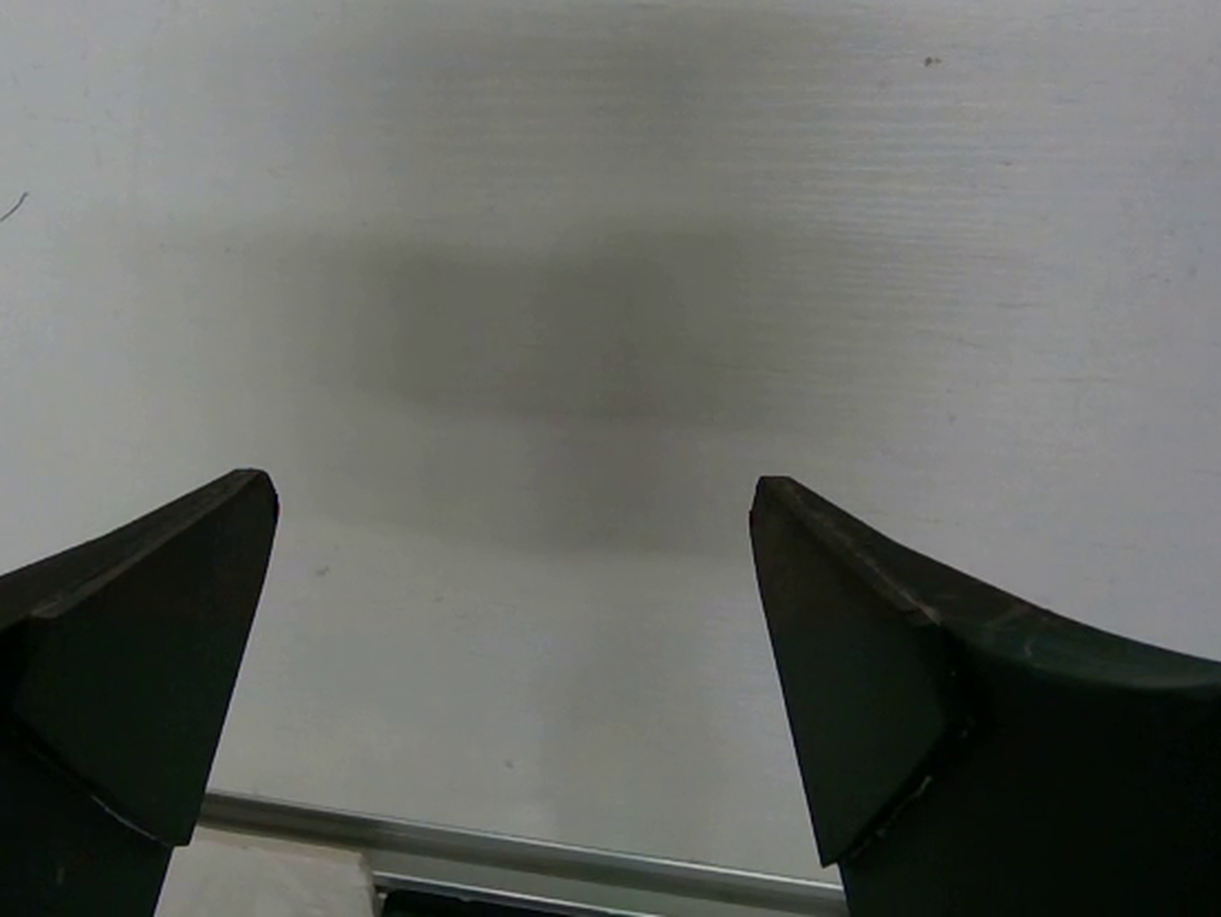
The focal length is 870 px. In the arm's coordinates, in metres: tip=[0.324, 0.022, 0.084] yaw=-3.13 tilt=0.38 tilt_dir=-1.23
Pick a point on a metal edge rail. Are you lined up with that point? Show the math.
Metal edge rail: pixel (411, 851)
Spot straight below the gripper: (558, 313)
Gap right in the picture ~ -0.061 m
Gap up in the picture ~ -0.255 m
Picture right, in the arm's axes = (cos(yaw), sin(yaw)) = (cos(-3.13), sin(-3.13)) = (-1.000, -0.012)
Picture up, in the arm's axes = (-sin(yaw), cos(yaw)) = (0.012, -1.000)
Move = gap right * picture right + gap up * picture up = -0.061 * (-1.000, -0.012) + (-0.255) * (0.012, -1.000) = (0.058, 0.256) m
New position = tip + move = (0.324, 0.022) + (0.058, 0.256) = (0.382, 0.278) m
Distance to move = sqrt(0.058**2 + 0.256**2) = 0.262 m
Lined up (within 0.02 m)? 0.262 >= 0.02, so no
